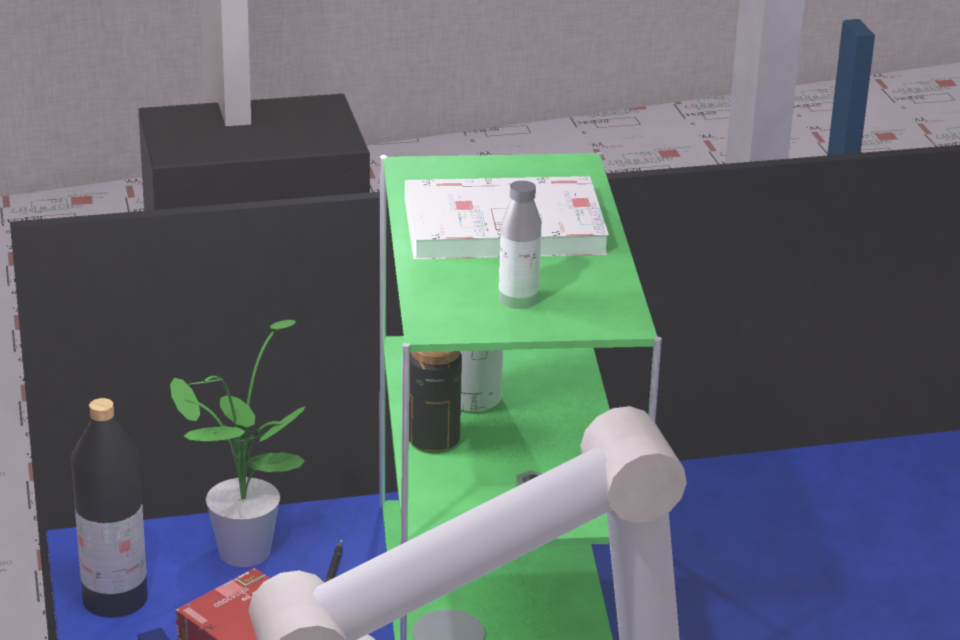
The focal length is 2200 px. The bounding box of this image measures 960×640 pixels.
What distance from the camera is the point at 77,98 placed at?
5.705 m

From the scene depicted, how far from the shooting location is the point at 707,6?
6272mm

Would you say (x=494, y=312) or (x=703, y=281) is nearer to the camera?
(x=494, y=312)

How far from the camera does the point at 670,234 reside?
348.0cm

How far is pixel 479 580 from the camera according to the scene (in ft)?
9.949

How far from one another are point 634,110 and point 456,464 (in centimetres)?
366.7

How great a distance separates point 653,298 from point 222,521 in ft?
2.869

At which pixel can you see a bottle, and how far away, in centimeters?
[109, 516], 287.5 centimeters

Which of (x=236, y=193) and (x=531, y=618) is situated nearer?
(x=531, y=618)

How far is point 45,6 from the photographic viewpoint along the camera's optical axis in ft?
18.221

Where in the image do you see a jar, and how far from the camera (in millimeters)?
(435, 400), 2759 millimeters

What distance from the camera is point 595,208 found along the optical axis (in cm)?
274.1

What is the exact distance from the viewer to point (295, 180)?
4036 millimetres

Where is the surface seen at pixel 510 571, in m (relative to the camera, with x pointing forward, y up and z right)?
(3.052, -0.350, 0.042)

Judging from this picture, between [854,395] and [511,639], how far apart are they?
3.415 ft

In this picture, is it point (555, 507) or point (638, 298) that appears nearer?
point (555, 507)

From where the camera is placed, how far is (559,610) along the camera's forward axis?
2978mm

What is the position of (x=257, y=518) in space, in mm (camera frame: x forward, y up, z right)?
(3011, -272, -305)

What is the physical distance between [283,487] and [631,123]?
292.6 cm
